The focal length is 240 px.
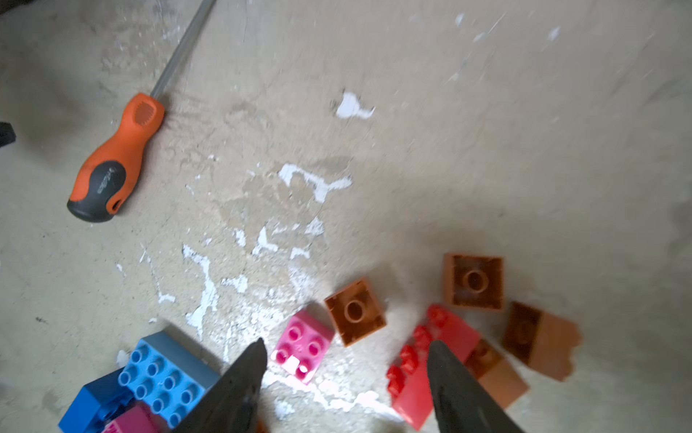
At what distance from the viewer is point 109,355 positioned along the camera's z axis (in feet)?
0.675

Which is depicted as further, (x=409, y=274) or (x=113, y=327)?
(x=113, y=327)

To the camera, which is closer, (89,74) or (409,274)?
(409,274)

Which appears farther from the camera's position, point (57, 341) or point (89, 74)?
point (89, 74)

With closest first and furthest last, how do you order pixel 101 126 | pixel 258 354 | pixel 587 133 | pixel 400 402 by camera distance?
pixel 258 354
pixel 400 402
pixel 587 133
pixel 101 126

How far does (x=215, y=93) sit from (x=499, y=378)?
29.2 centimetres

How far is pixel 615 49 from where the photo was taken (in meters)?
0.183

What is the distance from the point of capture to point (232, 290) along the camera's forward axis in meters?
0.198

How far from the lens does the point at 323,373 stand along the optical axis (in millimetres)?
181

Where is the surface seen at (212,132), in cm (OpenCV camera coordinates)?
(-11.9, -7.0, 21.8)

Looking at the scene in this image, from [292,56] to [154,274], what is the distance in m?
0.214

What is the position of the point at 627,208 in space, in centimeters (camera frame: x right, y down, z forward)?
(19.3, -0.5, 16.9)

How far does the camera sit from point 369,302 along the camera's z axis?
0.550 ft

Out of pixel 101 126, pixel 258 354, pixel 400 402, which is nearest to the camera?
pixel 258 354

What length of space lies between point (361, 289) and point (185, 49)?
0.865 feet

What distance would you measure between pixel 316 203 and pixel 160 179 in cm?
14.6

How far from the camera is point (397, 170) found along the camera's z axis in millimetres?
192

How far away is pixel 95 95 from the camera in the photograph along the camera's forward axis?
240 millimetres

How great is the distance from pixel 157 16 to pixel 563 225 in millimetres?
398

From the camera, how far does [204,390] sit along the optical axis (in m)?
0.173

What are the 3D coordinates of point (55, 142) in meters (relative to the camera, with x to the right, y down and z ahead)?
(-0.288, -0.069, 0.240)

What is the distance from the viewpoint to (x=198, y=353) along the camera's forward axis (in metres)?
0.195

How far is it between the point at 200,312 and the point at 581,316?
0.914ft
